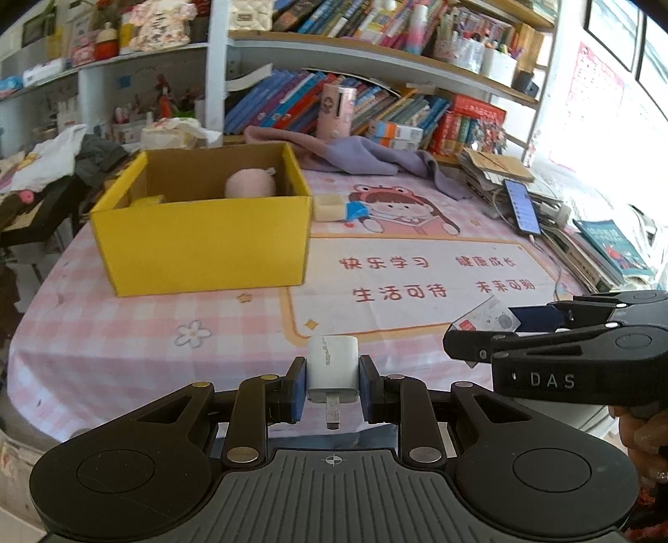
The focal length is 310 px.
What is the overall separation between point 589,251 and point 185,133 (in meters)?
0.885

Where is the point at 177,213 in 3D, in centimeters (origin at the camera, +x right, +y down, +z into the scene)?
(-15.6, -7.4, 27.2)

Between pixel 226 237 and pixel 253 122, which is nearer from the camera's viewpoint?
pixel 226 237

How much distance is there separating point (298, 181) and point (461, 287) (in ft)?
0.885

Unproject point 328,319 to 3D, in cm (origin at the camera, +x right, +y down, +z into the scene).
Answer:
(-0.7, 3.5, 34.5)

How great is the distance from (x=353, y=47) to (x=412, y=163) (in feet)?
1.141

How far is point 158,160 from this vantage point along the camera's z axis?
0.406 m

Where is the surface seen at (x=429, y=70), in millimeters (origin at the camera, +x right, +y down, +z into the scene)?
(277, -641, 724)

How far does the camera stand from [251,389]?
9.2 centimetres

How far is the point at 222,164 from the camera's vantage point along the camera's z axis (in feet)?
1.455

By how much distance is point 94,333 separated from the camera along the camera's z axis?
0.268m

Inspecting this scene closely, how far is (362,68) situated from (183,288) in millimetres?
875

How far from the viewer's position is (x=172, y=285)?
326 millimetres

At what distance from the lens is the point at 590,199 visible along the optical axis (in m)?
1.121

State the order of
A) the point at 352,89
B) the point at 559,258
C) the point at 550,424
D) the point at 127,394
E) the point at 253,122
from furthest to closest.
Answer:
1. the point at 253,122
2. the point at 352,89
3. the point at 559,258
4. the point at 127,394
5. the point at 550,424

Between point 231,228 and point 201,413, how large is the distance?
0.253m

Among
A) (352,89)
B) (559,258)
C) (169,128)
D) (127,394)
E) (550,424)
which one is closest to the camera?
(550,424)

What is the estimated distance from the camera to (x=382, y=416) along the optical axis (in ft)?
0.314

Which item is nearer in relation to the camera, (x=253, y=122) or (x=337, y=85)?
(x=337, y=85)

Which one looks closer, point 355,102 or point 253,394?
point 253,394

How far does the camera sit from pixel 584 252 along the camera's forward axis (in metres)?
0.533

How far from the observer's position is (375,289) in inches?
15.55

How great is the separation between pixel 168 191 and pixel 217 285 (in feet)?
0.753
